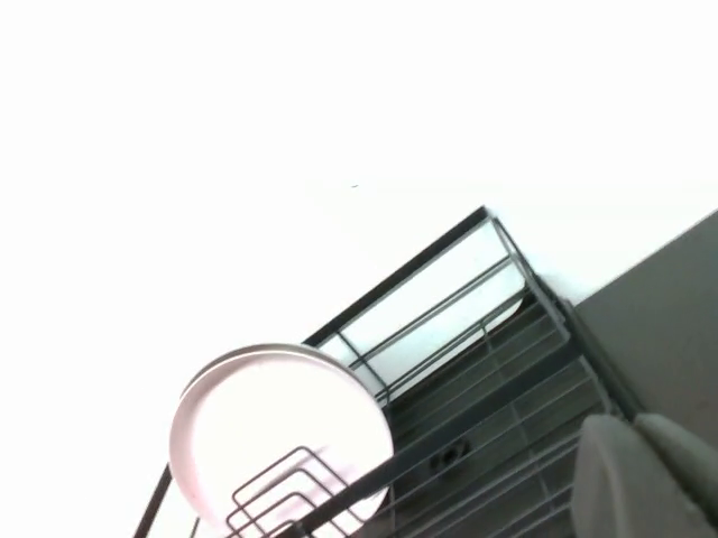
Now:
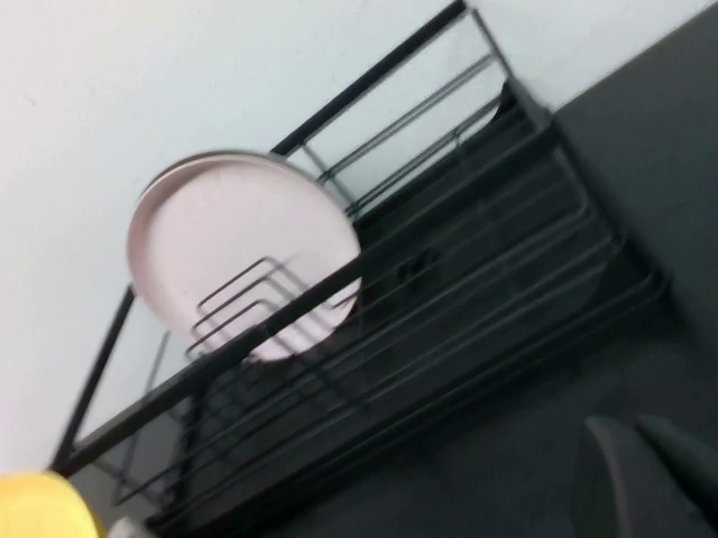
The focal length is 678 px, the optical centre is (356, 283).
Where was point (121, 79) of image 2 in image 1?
[176, 277]
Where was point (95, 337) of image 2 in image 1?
[127, 522]
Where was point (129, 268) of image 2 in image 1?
[170, 455]
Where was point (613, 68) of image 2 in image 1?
[627, 267]
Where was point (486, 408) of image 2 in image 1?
out of view
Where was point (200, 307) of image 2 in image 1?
[235, 496]
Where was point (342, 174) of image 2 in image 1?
[375, 359]
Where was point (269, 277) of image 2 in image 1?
[305, 468]
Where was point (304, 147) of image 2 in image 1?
[339, 334]
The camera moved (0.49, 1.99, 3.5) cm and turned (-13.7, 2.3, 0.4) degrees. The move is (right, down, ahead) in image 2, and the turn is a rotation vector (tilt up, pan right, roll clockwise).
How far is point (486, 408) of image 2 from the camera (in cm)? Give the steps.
In image 1: out of view, so can't triangulate
Estimated depth ≈ 43.0 cm
